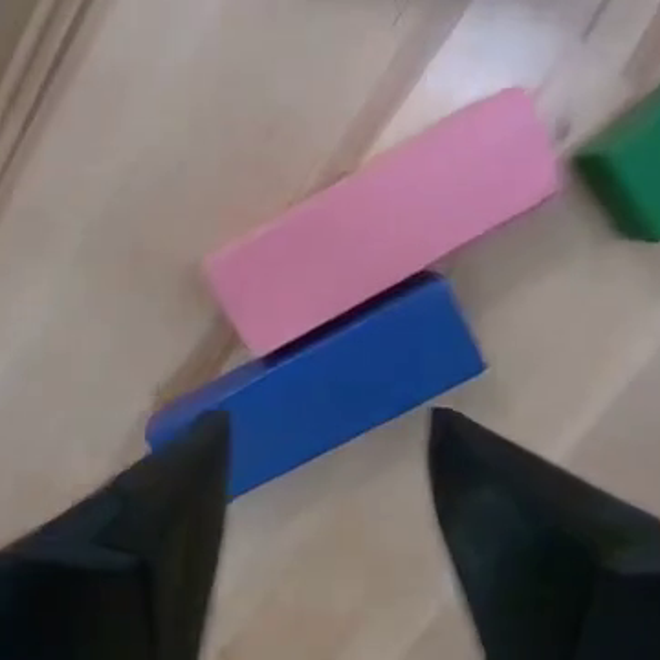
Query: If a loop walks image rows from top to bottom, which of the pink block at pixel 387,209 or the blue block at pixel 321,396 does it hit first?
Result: the pink block
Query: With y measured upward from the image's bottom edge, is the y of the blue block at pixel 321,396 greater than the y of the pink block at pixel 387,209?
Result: no
